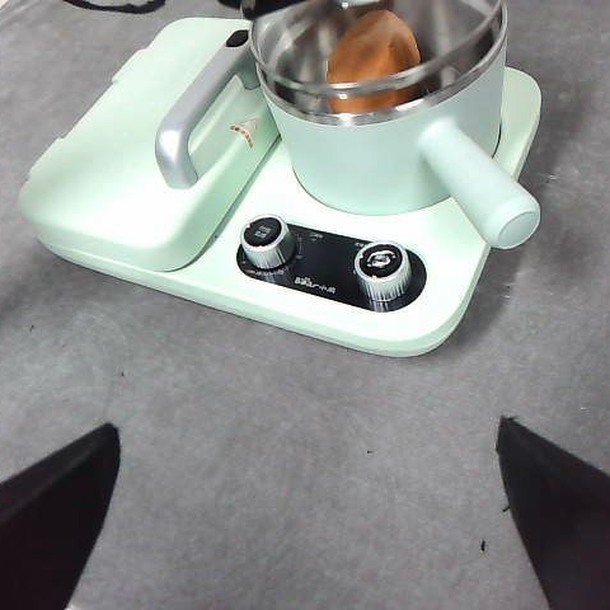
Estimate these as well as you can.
Operator: When passing the orange-brown potato over to the knob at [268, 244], does the object travel leftward in the photo?
Robot: Yes.
Operator: From the camera's view, does putting your hand on the right side of the knob and pushing move the knob toward the orange-brown potato?
Robot: No.
Operator: Suppose the image is mirrored top-to-bottom; is the orange-brown potato then positioned higher in it than the knob?
Robot: No.
